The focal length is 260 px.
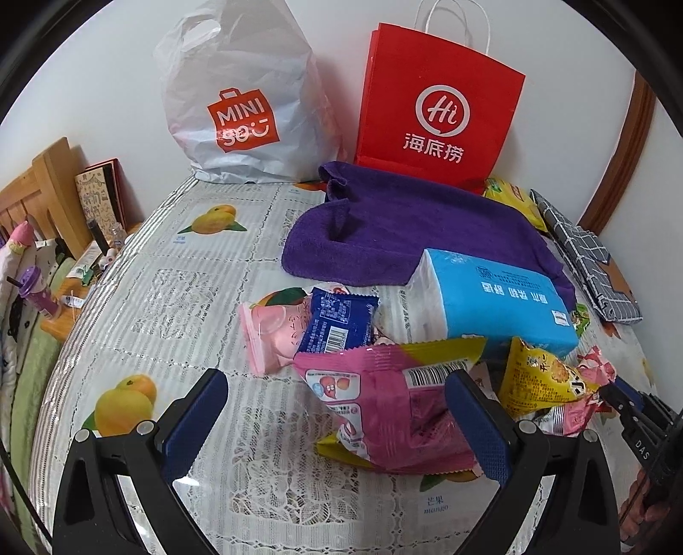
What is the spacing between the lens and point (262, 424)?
0.151 m

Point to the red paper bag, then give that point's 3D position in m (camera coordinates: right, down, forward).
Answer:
(440, 111), at (0.149, -0.267, 0.289)

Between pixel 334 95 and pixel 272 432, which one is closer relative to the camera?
pixel 272 432

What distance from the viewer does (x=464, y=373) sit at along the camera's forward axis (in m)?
0.097

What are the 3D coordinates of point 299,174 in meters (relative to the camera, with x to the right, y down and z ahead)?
(-0.056, -0.182, 0.362)

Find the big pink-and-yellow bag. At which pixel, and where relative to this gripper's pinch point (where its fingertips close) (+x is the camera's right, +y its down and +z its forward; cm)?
(384, 406), offset (2.2, 1.5, -1.9)

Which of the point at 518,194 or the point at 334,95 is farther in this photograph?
the point at 518,194

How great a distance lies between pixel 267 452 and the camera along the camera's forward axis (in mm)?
138

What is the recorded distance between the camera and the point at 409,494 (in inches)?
4.86

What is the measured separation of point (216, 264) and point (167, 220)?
13.2 centimetres

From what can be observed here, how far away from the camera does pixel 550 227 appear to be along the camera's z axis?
38.7 centimetres

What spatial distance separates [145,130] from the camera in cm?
37.4

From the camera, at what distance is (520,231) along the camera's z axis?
1.135ft

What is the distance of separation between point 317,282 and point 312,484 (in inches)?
6.62

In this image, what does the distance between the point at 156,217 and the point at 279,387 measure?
294 mm

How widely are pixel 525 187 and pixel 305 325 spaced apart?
2.007 feet

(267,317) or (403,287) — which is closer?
(267,317)

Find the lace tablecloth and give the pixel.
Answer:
[150, 299]

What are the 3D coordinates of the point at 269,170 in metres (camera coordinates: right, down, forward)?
(-0.099, -0.186, 0.349)

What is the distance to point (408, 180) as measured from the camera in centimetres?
36.1

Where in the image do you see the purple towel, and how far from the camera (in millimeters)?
[406,231], 312 millimeters
